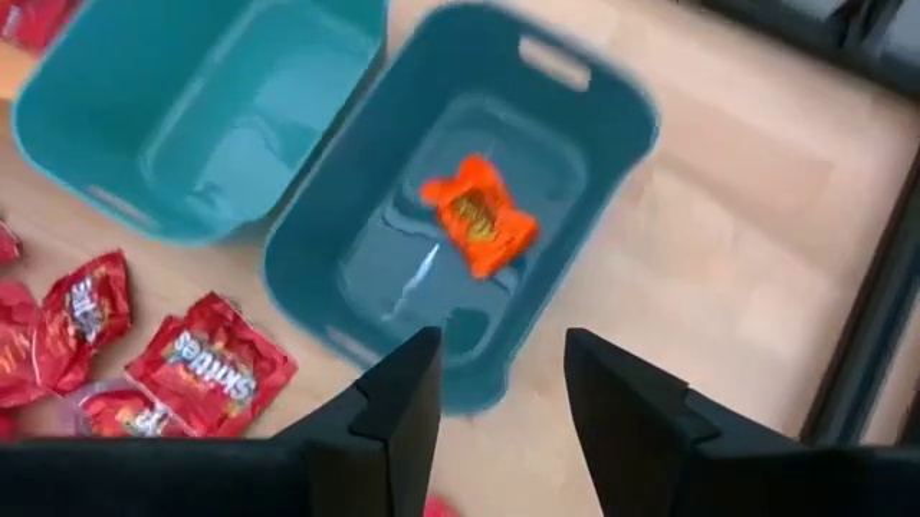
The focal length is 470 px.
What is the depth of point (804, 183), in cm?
31.5
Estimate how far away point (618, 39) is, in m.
0.34
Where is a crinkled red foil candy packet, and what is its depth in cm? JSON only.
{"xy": [212, 371], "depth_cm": 28.6}
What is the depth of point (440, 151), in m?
0.32
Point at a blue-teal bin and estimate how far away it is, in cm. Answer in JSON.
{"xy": [490, 91], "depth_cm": 31.3}
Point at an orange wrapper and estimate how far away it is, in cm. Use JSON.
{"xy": [493, 230], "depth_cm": 29.2}
